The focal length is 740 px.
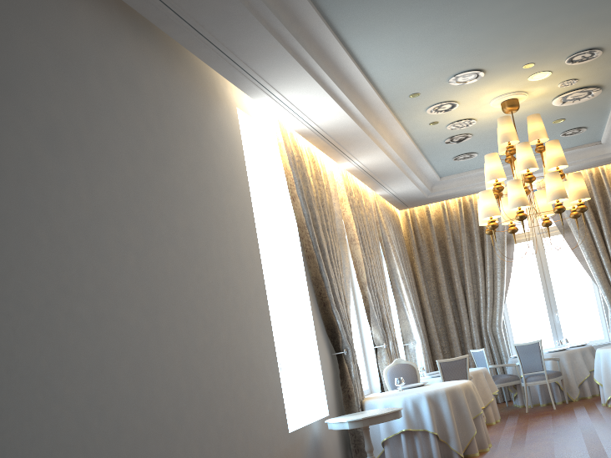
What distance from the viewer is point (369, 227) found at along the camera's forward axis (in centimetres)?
1178

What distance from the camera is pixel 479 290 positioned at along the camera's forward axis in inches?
557

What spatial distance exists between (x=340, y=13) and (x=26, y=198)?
346 cm

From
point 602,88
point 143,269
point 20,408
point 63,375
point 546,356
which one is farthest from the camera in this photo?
point 546,356

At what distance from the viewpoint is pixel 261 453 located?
6342mm

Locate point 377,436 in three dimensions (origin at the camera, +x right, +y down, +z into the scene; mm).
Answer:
(847, 2440, 8581)

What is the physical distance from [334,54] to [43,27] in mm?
3219

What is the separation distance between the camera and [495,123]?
35.0 feet

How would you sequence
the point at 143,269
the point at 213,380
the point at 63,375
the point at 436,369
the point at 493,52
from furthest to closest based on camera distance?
the point at 436,369 > the point at 493,52 > the point at 213,380 > the point at 143,269 > the point at 63,375

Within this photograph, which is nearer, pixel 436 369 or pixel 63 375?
pixel 63 375

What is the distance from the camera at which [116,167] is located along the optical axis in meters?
5.10

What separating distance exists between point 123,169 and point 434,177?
8905mm

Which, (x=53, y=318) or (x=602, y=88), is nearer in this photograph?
(x=53, y=318)

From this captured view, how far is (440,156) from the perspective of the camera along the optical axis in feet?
39.7

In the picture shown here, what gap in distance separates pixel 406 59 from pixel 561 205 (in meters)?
2.68

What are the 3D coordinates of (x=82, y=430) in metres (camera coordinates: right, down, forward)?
(-1.23, 1.11, 4.12)

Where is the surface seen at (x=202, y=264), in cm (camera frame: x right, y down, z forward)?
(-83, 29, 605)

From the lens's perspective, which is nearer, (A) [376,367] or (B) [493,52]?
(B) [493,52]

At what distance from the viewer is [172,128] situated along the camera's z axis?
19.9 feet

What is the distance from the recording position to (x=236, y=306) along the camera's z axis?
6.52m

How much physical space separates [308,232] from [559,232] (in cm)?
748

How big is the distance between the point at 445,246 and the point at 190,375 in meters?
9.95

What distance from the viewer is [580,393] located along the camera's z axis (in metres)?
12.1
